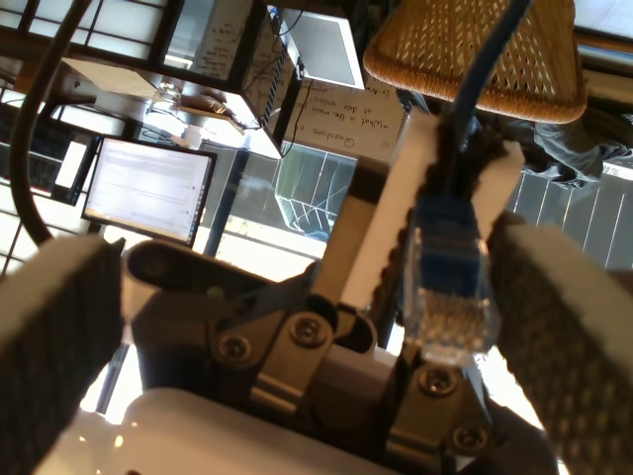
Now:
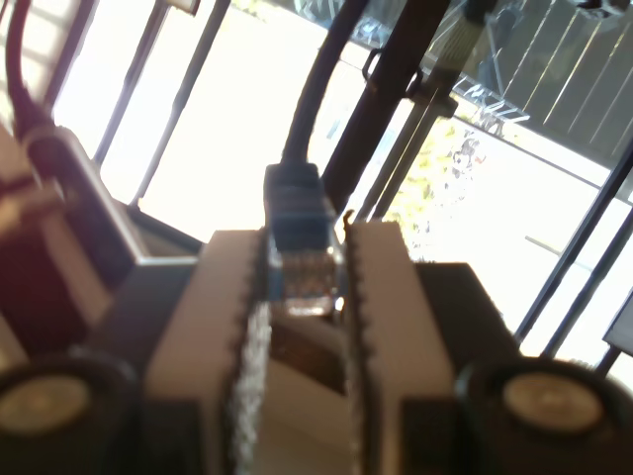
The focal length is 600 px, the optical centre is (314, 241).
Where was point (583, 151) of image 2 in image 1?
hidden
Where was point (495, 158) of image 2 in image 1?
hidden
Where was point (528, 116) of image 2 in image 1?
hidden
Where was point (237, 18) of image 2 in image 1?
[230, 245]
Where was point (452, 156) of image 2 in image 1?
hidden
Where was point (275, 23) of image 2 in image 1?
[266, 243]
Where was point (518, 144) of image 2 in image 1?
hidden
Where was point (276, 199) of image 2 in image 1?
moved
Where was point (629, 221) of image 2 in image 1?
out of view
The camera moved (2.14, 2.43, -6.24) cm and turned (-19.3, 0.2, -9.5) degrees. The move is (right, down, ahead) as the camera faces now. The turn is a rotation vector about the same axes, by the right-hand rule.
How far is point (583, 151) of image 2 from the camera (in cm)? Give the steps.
Same point in image 1: hidden, so can't triangulate
Estimated depth ≈ 295.2 cm
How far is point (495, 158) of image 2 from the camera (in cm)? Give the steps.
Same point in image 1: hidden, so can't triangulate
Estimated depth ≈ 302.2 cm
